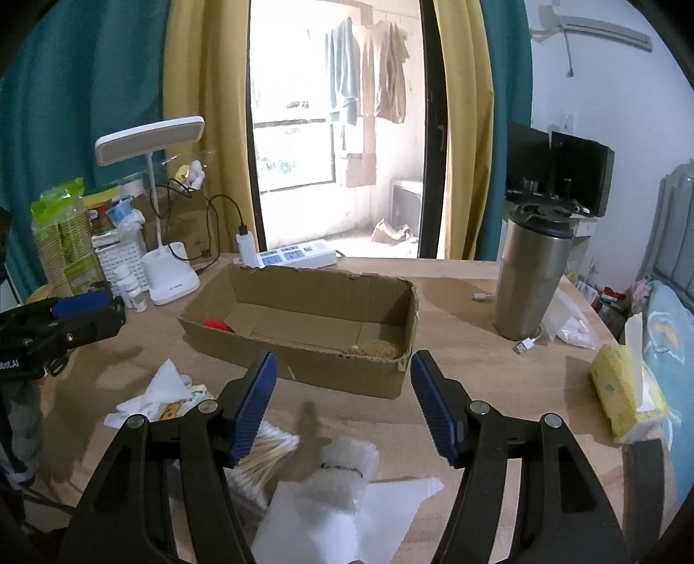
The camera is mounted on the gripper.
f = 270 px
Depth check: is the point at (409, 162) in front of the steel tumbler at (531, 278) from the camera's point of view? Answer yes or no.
No.

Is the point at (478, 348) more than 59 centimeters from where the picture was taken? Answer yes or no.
No.

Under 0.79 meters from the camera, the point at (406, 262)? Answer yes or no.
Yes.

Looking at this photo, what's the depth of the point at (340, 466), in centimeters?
Looks like 16.0 centimeters.

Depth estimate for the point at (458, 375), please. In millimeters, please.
The point at (458, 375) sits about 265 millimeters away.

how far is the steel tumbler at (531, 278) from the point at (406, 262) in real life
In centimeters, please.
Close to 26.8 centimeters.

